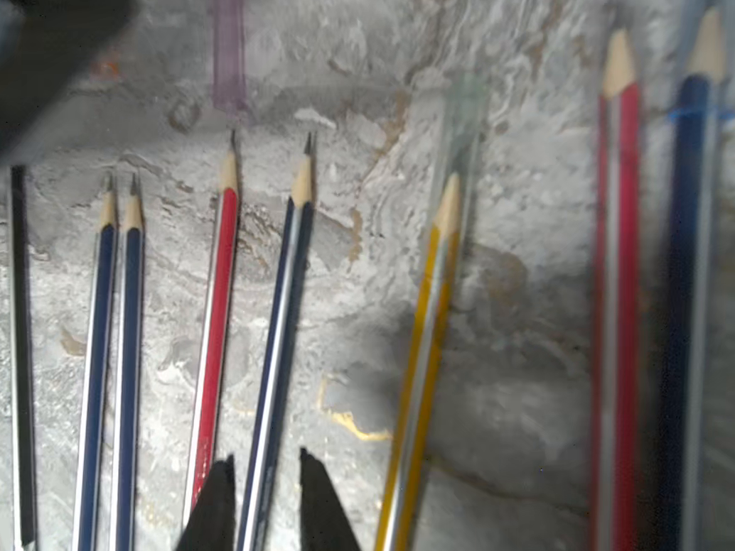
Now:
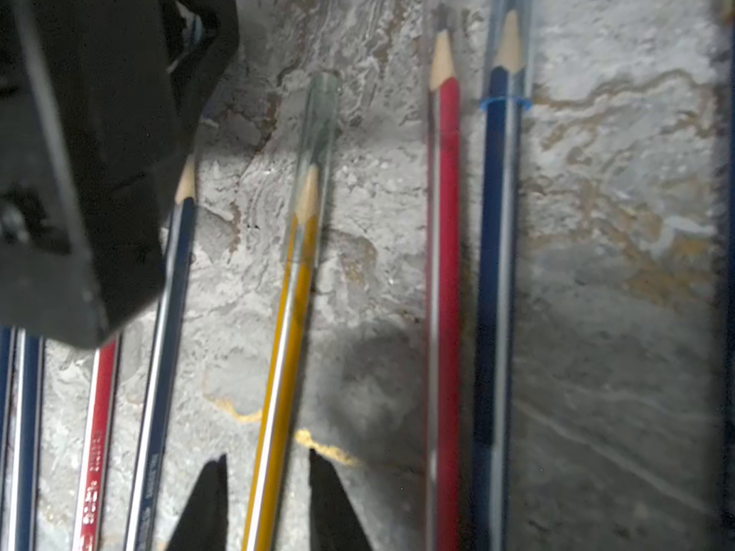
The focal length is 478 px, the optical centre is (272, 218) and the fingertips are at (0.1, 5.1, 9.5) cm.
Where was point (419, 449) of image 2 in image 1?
[582, 488]
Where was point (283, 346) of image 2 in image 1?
[417, 365]
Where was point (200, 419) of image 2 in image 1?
[316, 434]
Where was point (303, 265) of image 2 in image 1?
[445, 281]
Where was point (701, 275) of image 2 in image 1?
out of view
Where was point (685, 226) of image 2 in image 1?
out of view
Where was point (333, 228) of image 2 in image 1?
[474, 242]
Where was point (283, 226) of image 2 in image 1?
[416, 237]
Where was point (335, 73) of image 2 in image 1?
[477, 73]
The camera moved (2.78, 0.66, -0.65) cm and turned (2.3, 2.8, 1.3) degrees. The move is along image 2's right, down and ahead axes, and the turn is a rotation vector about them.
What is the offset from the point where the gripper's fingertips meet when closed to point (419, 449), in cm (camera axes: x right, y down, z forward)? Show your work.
Same point in image 1: (582, 488)
Lens distortion: small
Without the rotation = (582, 488) rotated by (-2.3, -2.8, -1.3) degrees = (563, 498)
Disparity in x = 563 - 419 = 144 px
Pixels from centre = 563 - 272 = 291 px
Depth = (focal length * move right - pixels from centre * move ahead) / disparity = (478 * 2.78 - 291 * (-0.65)) / 144 = (1328.84 - (-189.15)) / 144 = 1517.99 / 144 = 10.5 cm
Right of the camera ≈ 3.3 cm
Down from the camera ≈ 4.8 cm
From the fingertips = (right, down, depth) - fingertips = (3.3, 4.8, 10.5) - (0.1, 5.1, 9.5) = (3.2, -0.3, 1.0) cm
If I closed now, would that point be between the fingertips? maybe
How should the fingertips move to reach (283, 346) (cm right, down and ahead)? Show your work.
Same point in image 1: (417, 365)
Lens distortion: small
Without the rotation = (417, 365) rotated by (-2.3, -2.8, -1.3) degrees = (397, 381)
Disparity in x = 397 - 283 = 114 px
Pixels from centre = 397 - 272 = 125 px
Depth = (focal length * move right - pixels from centre * move ahead) / disparity = (478 * 2.78 - 125 * (-0.65)) / 114 = (1328.84 - (-81.25)) / 114 = 1410.09 / 114 = 12.4 cm
Right of the camera ≈ 0.3 cm
Down from the camera ≈ 3.1 cm
From the fingertips = (right, down, depth) - fingertips = (0.3, 3.1, 12.4) - (0.1, 5.1, 9.5) = (0.2, -2.0, 2.9) cm
If I closed now, would that point be between the fingertips? no
